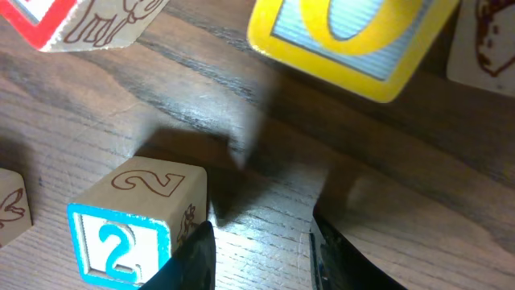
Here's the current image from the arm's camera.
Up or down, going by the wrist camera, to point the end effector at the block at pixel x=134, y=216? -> up
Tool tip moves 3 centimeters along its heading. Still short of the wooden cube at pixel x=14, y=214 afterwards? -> No
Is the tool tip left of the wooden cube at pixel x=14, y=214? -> No
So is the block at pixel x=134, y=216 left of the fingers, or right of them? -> left
